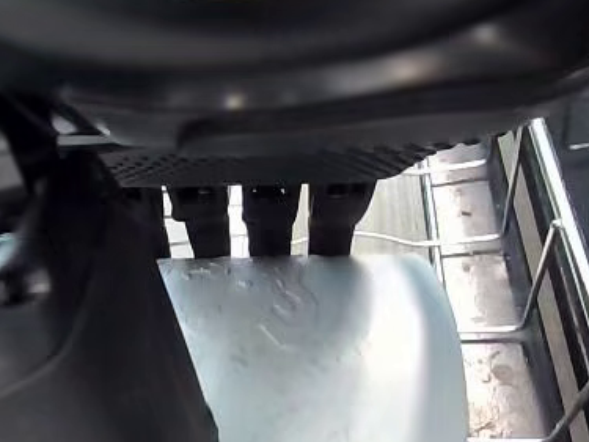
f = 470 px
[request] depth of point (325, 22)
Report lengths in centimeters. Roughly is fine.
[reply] 5 cm.
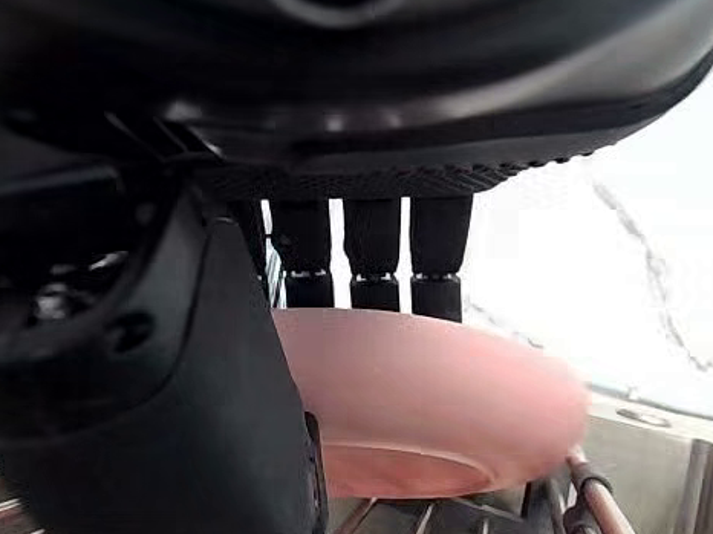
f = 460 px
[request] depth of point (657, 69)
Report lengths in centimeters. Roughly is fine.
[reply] 6 cm.
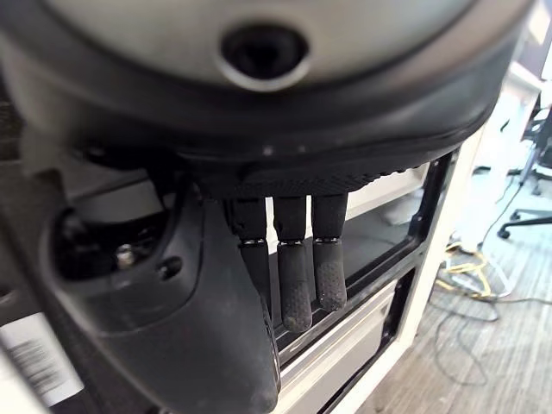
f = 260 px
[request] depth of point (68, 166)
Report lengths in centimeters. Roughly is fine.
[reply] 5 cm.
